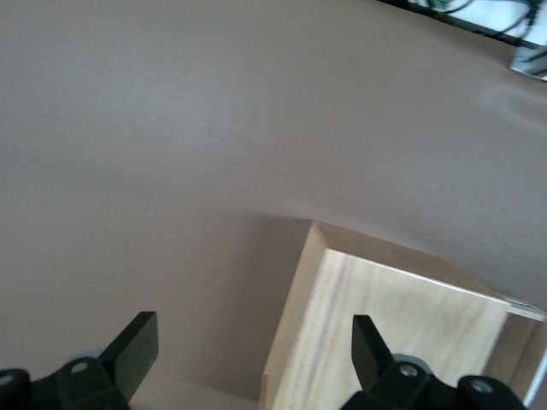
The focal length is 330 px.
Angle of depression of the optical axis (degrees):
83
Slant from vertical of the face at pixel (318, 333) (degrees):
88
